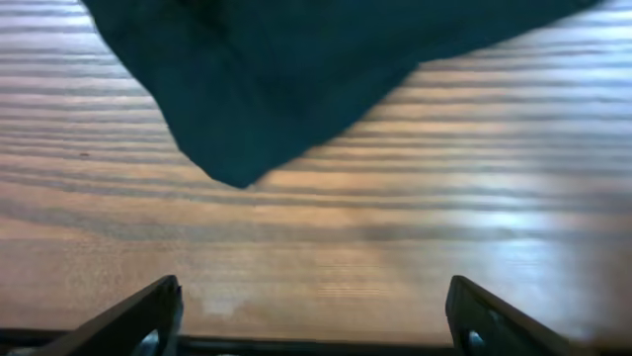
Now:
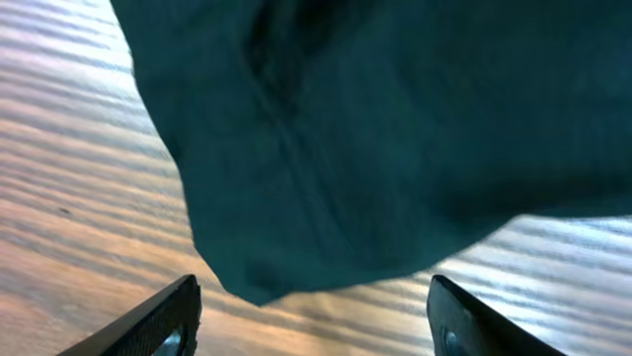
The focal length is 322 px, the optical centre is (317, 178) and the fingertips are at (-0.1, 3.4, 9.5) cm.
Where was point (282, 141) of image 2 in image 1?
[225, 58]
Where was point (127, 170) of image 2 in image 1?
[119, 111]
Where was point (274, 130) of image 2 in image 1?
[215, 50]
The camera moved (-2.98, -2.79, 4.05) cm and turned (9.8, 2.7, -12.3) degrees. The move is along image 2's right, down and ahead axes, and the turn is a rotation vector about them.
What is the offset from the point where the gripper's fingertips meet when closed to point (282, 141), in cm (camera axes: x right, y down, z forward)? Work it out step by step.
In image 1: (225, 58)
Lens distortion: small
With the camera's turn undone = (225, 58) rotated by (-9.8, -2.7, 12.3) degrees = (235, 99)
Shift in x = 235 - 282 = -47 px
Pixels from centre = 235 - 317 = -82 px
Depth = (focal length · move right - pixels from centre · move ahead) / shift = (322 · (-2.98) - (-82) · 4.05) / (-47) = (-959.56 - (-332.1)) / (-47) = -627.46 / (-47) = 13.4 cm
Right of the camera = (x - centre x) · depth / focal length = (282 - 317) · 13.4 / 322 = -1.5 cm
Down from the camera = (y - centre y) · depth / focal length = (141 - 178) · 13.4 / 322 = -1.5 cm
From the fingertips = (right, down, depth) - fingertips = (-1.5, -1.5, 13.4) - (-0.1, 3.4, 9.5) = (-1.4, -4.9, 3.9) cm
Between the fingers? no
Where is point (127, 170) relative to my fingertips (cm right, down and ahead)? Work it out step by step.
In image 1: (119, 111)
Lens distortion: small
With the camera's turn undone = (119, 111) rotated by (-9.8, -2.7, 12.3) degrees = (117, 124)
Shift in y = 124 - 170 = -46 px
Pixels from centre = 124 - 178 = -54 px
Depth = (focal length · move down - pixels from centre · move ahead) / shift = (322 · (-2.79) - (-54) · 4.05) / (-46) = (-898.38 - (-218.7)) / (-46) = -679.68 / (-46) = 14.8 cm
Right of the camera = (x - centre x) · depth / focal length = (127 - 317) · 14.8 / 322 = -8.7 cm
Down from the camera = (y - centre y) · depth / focal length = (170 - 178) · 14.8 / 322 = -0.4 cm
From the fingertips = (right, down, depth) - fingertips = (-8.7, -0.4, 14.8) - (-0.1, 3.4, 9.5) = (-8.6, -3.8, 5.3) cm
Between the fingers? no
